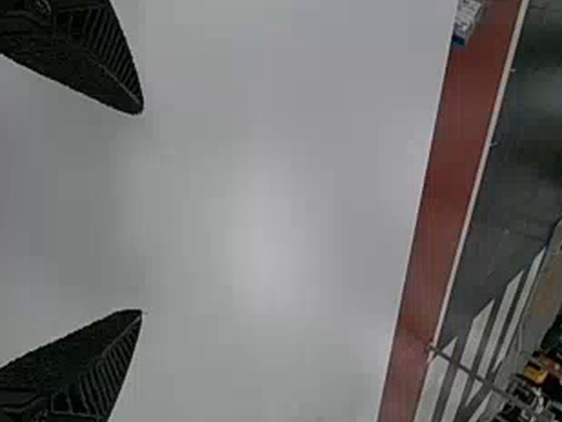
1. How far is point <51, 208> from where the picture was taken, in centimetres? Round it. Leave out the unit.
22
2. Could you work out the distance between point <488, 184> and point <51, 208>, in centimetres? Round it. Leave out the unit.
328
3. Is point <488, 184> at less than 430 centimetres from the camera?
yes
